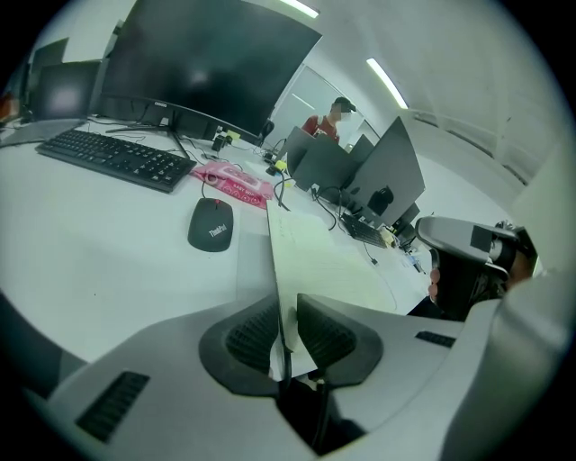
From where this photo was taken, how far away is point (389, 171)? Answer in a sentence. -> It's about 500mm away.
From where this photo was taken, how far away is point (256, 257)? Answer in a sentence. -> It's about 191mm away.
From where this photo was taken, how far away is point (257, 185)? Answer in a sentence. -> It's about 306mm away.
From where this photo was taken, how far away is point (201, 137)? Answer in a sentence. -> It's about 403mm away.
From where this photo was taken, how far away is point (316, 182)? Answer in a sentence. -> It's about 615mm away.
